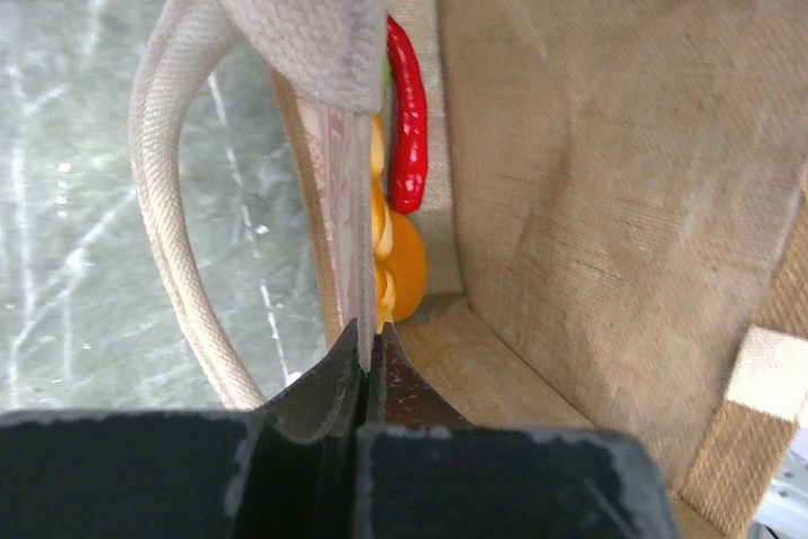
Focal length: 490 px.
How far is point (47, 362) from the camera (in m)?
0.321
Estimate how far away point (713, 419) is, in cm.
22.5
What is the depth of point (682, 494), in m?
0.234
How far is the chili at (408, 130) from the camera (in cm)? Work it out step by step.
True span: about 11.1 cm
Edge pixels: (408, 36), (409, 212)
Apparent span = sqrt((409 - 408)^2 + (212 - 36)^2) = 176 px
Distance = focal length * true span / apparent span = 490 * 11.1 / 176 = 30.9 cm
